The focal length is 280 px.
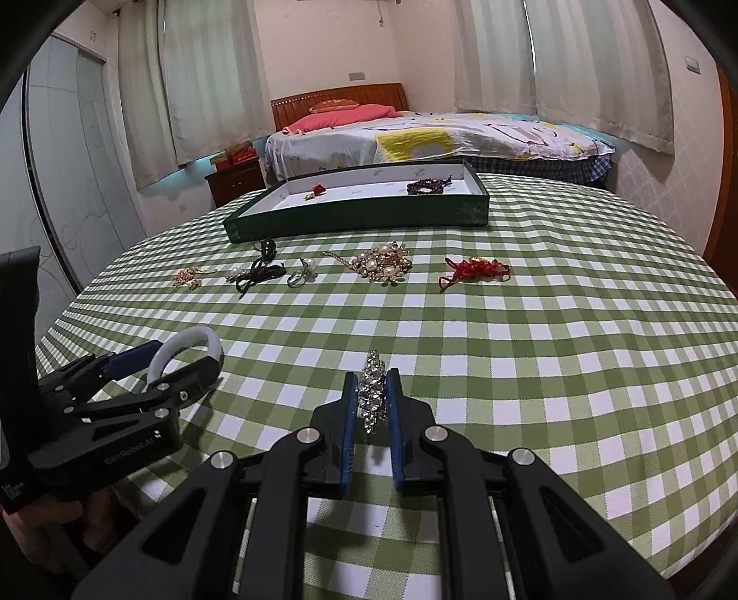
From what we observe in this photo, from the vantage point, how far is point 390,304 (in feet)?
0.660

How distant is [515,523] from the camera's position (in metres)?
0.049

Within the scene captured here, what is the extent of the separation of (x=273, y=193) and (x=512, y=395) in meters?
0.478

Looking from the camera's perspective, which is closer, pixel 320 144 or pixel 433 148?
pixel 433 148

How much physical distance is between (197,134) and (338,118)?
123.8 cm

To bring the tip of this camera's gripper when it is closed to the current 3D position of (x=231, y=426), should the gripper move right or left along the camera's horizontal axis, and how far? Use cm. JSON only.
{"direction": "left", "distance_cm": 8.2}

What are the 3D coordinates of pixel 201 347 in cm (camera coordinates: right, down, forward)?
(-13.5, 2.9, 19.3)

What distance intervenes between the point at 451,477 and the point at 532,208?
1.183 ft

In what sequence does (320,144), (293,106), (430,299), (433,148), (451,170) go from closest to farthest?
(430,299), (451,170), (433,148), (320,144), (293,106)

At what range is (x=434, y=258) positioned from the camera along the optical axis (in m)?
0.242

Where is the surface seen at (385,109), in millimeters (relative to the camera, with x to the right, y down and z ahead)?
(115, -1722, 1973)

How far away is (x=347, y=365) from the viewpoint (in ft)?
0.536

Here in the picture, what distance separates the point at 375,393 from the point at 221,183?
7.808ft

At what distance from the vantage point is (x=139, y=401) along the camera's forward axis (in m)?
0.095

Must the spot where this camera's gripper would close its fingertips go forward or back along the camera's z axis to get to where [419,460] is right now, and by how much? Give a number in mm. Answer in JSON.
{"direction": "back", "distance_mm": 58}

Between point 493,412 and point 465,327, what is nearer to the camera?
point 493,412

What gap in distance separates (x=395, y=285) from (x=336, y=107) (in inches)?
94.42

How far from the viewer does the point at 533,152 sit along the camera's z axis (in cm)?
77.5

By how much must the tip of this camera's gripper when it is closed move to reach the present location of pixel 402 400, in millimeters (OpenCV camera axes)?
(10, -4, -30)

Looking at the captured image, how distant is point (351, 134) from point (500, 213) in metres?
0.580

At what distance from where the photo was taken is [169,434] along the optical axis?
8.9 cm

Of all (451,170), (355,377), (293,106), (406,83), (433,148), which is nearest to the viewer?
(355,377)

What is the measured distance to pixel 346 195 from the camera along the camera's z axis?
0.430 m

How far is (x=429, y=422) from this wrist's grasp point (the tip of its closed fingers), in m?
0.046

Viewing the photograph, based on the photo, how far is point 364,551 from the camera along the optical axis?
0.270 feet

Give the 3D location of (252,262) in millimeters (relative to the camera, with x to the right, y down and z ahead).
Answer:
(-135, -54, 295)

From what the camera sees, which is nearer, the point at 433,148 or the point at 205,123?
the point at 433,148
